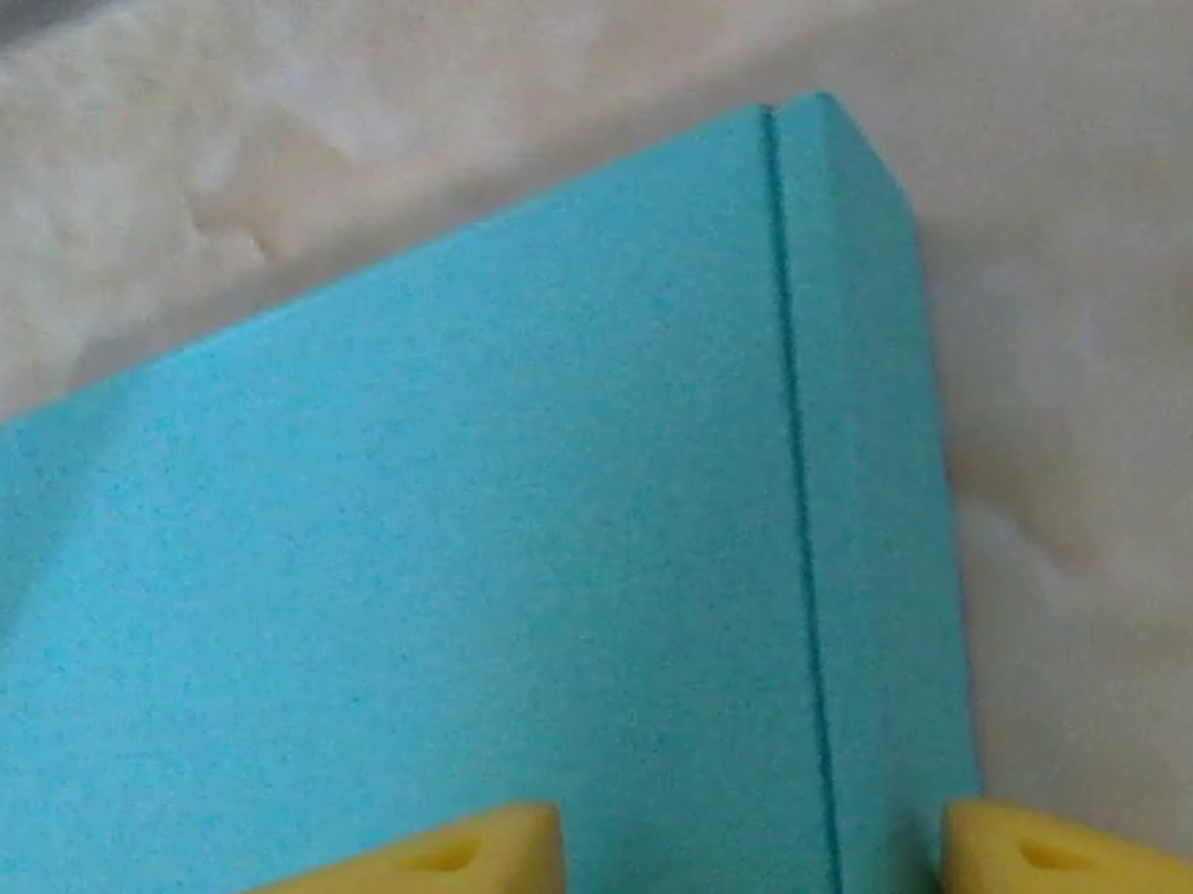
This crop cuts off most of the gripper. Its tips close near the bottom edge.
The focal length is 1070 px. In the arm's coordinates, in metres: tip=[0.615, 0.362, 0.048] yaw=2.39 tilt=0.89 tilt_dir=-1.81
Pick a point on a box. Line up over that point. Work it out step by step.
Box: at (414, 601)
Where the gripper would land: (746, 855)
Error right in the picture ≈ -0.039 m
Error up in the picture ≈ 0.025 m
Picture right, in the arm's axes = (cos(yaw), sin(yaw)) = (cos(2.39), sin(2.39)) = (-0.731, 0.683)
Picture up, in the arm's axes = (-sin(yaw), cos(yaw)) = (-0.683, -0.731)
Move = error right × picture right + error up × picture up = -0.039 × (-0.731, 0.683) + 0.025 × (-0.683, -0.731) = (0.011, -0.045) m
Target = tip + move = (0.615, 0.362) + (0.011, -0.045) = (0.626, 0.317) m
Distance to move = √(0.011² + (-0.045)²) = 0.046 m
Already lined up (within 0.02 m)? 0.046 ≥ 0.02, so no
